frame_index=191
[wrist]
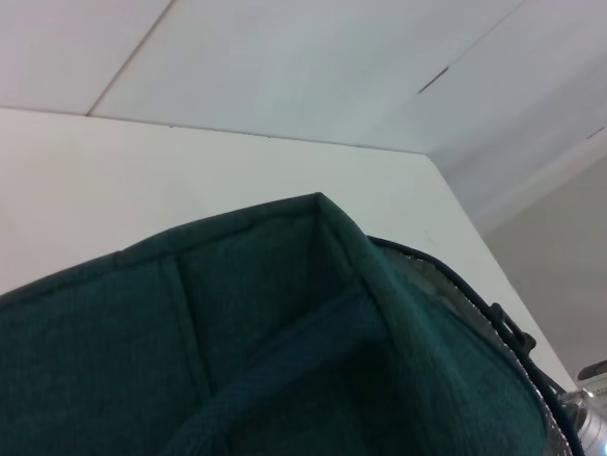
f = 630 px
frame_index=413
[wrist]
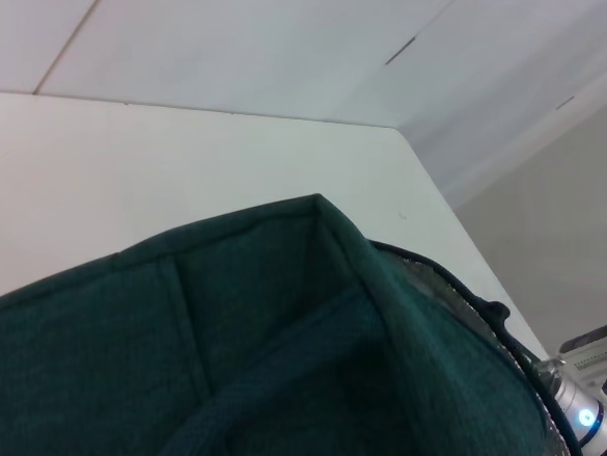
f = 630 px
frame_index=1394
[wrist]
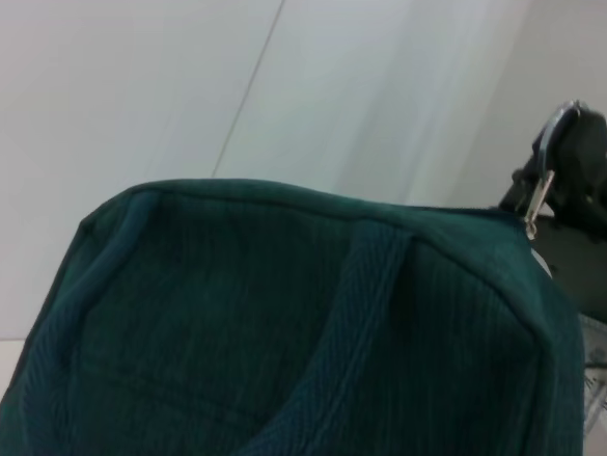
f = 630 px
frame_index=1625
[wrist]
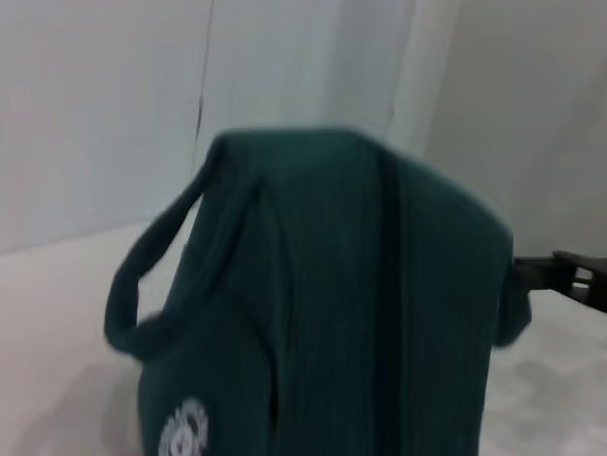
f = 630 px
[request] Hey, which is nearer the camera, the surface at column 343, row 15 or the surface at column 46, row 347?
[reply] the surface at column 46, row 347
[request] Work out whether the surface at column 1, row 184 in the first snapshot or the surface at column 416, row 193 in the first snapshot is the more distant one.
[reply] the surface at column 416, row 193 in the first snapshot
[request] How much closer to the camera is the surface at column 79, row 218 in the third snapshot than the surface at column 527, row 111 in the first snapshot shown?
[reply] 39.8 cm
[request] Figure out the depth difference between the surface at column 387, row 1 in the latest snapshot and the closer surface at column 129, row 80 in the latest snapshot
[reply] around 49.0 cm
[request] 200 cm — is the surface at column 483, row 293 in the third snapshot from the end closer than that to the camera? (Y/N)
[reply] Y
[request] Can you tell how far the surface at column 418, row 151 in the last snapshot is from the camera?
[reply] around 155.9 cm
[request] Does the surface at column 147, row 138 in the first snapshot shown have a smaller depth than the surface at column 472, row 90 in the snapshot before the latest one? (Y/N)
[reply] Y
